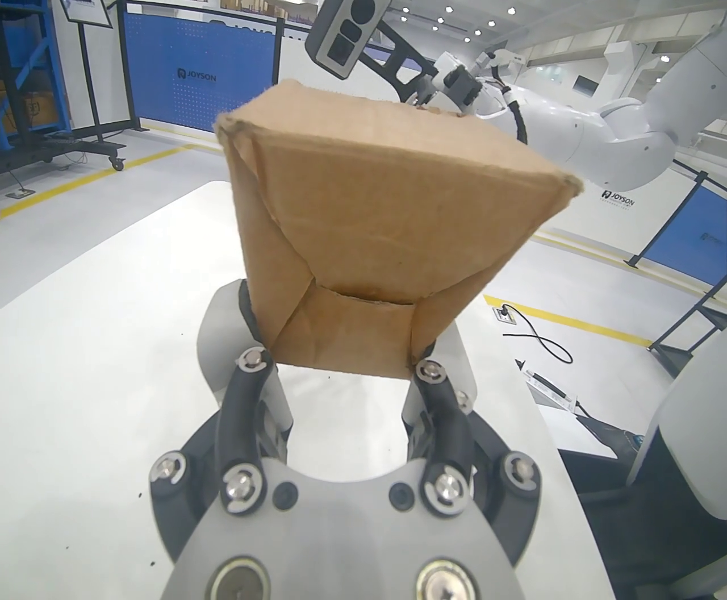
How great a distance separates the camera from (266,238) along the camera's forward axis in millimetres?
68

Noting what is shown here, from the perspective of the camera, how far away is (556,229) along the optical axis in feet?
9.950

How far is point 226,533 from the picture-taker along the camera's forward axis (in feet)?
0.165

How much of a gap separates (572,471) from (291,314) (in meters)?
0.774

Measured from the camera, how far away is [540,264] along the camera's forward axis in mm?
2393

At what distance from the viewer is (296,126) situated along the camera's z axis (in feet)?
0.173

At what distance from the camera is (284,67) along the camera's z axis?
2370 mm

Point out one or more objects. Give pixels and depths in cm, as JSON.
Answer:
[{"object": "carton", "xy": [392, 227], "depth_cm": 6.2}]

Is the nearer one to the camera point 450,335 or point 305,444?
point 450,335

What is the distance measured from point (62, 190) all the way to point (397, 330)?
237.4 centimetres

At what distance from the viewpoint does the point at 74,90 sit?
198.1 cm

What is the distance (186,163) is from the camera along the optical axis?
7.553 ft

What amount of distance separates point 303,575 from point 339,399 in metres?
0.224

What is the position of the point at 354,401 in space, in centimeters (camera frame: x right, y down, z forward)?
(0.7, 9.5, 26.7)

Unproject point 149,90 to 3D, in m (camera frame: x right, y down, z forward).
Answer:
(-2.009, -2.175, 2.568)

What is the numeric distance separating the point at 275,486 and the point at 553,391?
1.395 m

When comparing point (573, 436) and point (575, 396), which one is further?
point (575, 396)

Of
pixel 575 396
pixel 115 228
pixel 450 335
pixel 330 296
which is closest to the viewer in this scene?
pixel 330 296
